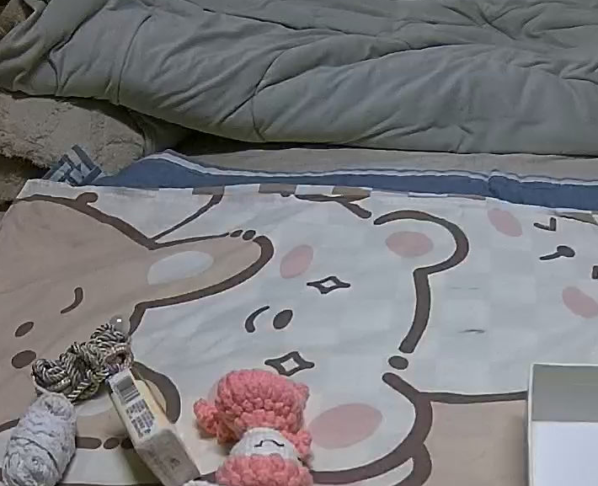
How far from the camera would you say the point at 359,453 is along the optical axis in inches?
15.33

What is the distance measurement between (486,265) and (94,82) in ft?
1.899

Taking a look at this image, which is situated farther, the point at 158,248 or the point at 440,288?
the point at 158,248

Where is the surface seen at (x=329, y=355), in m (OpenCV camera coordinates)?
(0.023, 0.086, 0.476)

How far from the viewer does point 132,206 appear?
704 millimetres

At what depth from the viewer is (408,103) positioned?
813mm

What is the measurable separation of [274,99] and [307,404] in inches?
20.08

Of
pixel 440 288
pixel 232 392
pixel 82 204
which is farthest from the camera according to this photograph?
pixel 82 204

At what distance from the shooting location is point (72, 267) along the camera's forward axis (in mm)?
642

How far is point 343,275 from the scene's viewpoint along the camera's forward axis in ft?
1.841

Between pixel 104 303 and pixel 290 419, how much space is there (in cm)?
27.2

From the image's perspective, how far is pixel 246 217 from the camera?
66.0 centimetres

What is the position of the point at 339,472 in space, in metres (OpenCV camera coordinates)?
(0.024, 0.144, 0.378)

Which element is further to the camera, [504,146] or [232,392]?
[504,146]

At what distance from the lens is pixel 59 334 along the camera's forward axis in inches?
21.74

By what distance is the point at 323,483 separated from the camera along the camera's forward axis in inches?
14.60

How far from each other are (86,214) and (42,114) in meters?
0.226

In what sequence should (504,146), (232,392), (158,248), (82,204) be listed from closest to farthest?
(232,392) → (158,248) → (82,204) → (504,146)

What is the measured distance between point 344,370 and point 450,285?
0.136 m

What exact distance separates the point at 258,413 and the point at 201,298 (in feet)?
0.665

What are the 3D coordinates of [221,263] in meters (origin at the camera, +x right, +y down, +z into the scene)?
(-0.074, 0.018, 0.604)

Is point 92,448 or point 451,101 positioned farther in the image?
point 451,101

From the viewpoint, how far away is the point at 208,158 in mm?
889
